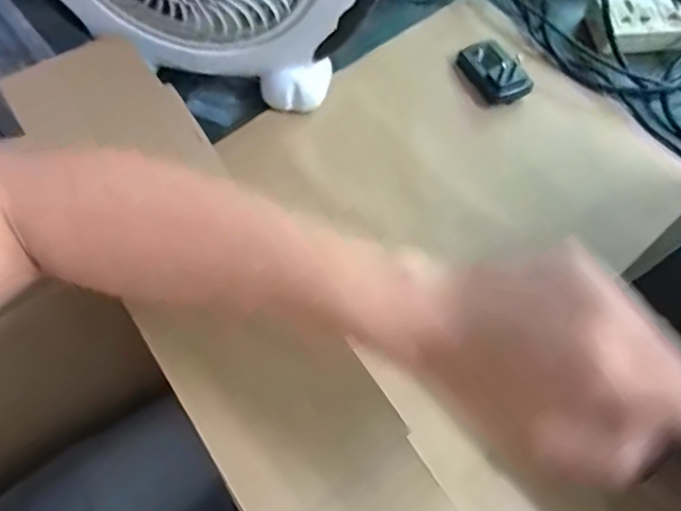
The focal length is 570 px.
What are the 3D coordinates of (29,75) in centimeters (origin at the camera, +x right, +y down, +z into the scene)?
(-23.5, -13.6, 42.4)

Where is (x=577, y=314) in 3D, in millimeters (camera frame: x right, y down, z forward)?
(99, 24, 238)

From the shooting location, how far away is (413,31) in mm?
552

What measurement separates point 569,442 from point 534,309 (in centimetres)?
5.6

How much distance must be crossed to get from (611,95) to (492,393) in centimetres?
39.1

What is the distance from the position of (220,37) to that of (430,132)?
192mm

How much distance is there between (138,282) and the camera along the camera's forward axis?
0.282m

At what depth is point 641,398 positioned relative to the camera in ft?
0.745

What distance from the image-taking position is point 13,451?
0.503m

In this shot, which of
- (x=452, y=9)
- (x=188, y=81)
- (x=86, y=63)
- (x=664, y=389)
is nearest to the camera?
(x=664, y=389)

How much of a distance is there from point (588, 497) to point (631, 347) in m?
0.182

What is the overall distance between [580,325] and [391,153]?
0.880ft

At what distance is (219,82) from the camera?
500mm

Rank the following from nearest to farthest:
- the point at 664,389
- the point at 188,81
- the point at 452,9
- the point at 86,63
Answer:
1. the point at 664,389
2. the point at 86,63
3. the point at 188,81
4. the point at 452,9

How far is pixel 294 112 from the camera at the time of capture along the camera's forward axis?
0.492 metres

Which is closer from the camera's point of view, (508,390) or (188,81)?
(508,390)

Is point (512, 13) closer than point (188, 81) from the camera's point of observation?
No

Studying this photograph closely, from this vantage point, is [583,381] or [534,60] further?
[534,60]

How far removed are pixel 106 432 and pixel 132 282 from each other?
0.337 meters

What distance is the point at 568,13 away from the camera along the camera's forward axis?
586 millimetres

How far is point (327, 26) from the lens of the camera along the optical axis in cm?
43.1

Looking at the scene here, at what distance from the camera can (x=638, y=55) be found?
567mm

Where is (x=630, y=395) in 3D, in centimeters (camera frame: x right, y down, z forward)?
(11.5, 5.5, 22.8)
